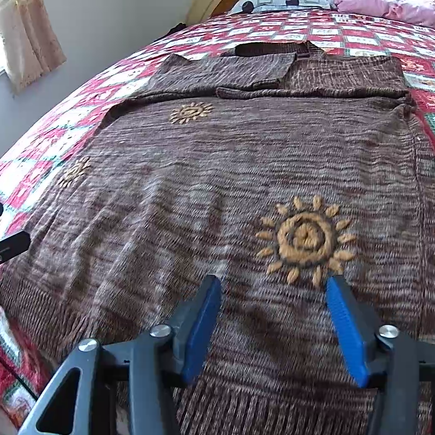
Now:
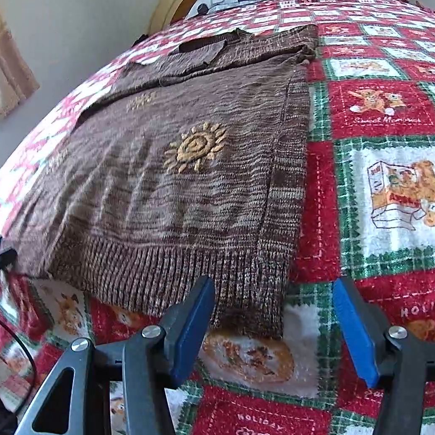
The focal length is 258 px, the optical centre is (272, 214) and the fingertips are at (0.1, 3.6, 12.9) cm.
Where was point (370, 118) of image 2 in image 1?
out of view
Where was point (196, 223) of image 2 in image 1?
[326, 376]
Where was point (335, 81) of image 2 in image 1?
out of view
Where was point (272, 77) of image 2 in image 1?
[385, 135]
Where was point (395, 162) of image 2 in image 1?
out of view
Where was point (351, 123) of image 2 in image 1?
out of view
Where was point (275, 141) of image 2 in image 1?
[424, 263]
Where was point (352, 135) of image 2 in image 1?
out of view
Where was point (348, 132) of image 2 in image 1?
out of view
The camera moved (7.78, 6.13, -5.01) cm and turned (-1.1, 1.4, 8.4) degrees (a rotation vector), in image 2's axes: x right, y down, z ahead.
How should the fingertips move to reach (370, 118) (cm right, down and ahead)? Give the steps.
Match in image 1: out of view, so can't triangulate
Depth by eye: about 17.6 cm
Right of the camera: about 7.4 cm
Down from the camera: about -7.3 cm
From the fingertips = (right, down, depth) - fingertips = (7.4, -7.3, 17.6) - (0.1, 3.6, 12.9) = (7.3, -10.9, 4.7) cm
Between the fingers? no
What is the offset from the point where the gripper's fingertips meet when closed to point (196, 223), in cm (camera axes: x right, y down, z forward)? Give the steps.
Match in image 1: (326, 376)
Lens distortion: too large to triangulate
Depth by eye: about 15.0 cm
Right of the camera = (x - centre x) * depth / focal length = (196 - 272) * 15.0 / 258 = -4.4 cm
Down from the camera = (y - centre y) * depth / focal length = (223 - 214) * 15.0 / 258 = 0.5 cm
From the fingertips = (right, down, depth) - fingertips = (-4.4, 0.5, 15.0) - (0.1, 3.6, 12.9) = (-4.5, -3.1, 2.1) cm
Between the fingers? no
